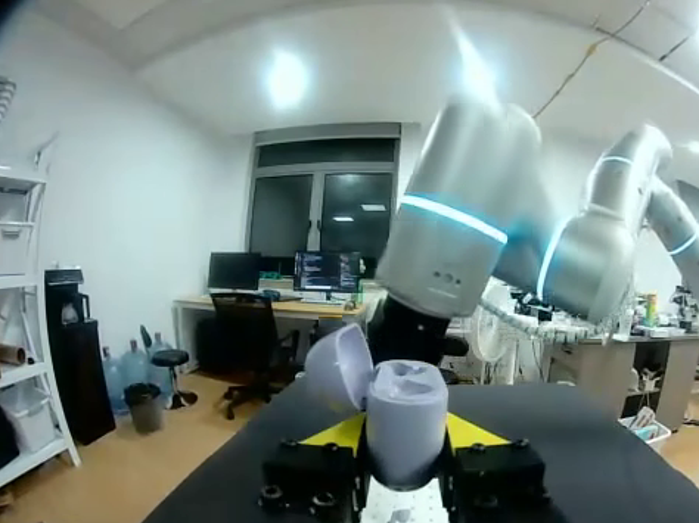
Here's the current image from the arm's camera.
Camera distance of the spot at (x=277, y=270)?
A) 6.1 metres
B) 3.2 metres
C) 1.7 metres
D) 0.9 metres
B) 3.2 metres
How far does the camera sit from the spot at (x=182, y=78)?
A) 1.0 metres
B) 0.5 metres
C) 1.9 metres
C) 1.9 metres
what depth is the spot at (x=652, y=397) at
A) 1.1 metres
B) 0.6 metres
C) 1.9 metres
A) 1.1 metres
Tell me how far into the scene the spot at (x=267, y=196) sits, measured from the camera.
A) 5.1 metres
B) 3.3 metres
B) 3.3 metres
